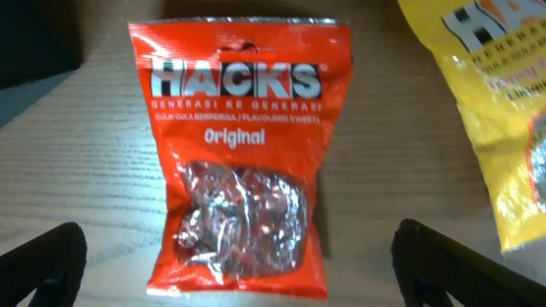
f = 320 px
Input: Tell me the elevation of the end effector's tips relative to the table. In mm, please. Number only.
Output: 102
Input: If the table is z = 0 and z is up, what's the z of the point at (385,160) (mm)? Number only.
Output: 0
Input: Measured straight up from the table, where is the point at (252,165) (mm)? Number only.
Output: 33
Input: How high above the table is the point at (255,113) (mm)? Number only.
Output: 27
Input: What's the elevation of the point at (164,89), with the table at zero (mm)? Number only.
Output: 23
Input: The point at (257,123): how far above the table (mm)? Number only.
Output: 29
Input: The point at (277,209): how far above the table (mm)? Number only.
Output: 35
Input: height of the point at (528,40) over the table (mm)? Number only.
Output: 28
